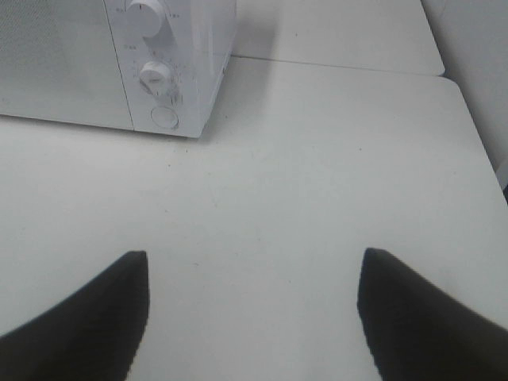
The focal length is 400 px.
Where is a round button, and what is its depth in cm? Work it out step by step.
Pixel: (164, 117)
Edges: (152, 118), (178, 118)
Size in pixels = 178 - 152 = 26 px
True size ≈ 3.6 cm
Distance = focal length · true size / size in pixels = 400 · 3.6 / 26 = 55.4 cm
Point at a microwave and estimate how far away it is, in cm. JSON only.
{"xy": [136, 65], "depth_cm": 46.9}
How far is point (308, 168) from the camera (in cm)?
53.2
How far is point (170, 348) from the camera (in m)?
0.369
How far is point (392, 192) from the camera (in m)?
0.508
